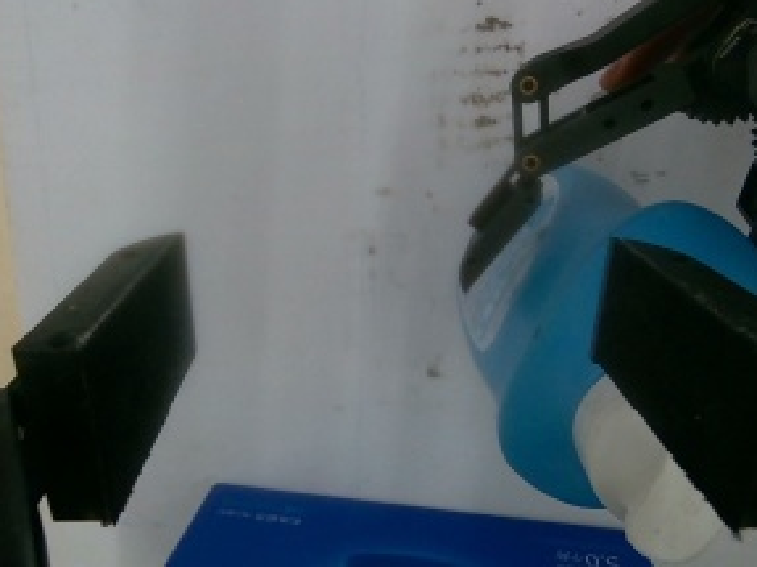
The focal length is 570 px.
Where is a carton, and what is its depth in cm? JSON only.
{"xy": [412, 536], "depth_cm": 30.4}
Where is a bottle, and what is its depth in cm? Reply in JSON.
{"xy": [536, 359], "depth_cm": 14.6}
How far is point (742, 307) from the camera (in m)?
0.070
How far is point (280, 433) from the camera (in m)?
0.332
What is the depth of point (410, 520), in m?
0.317
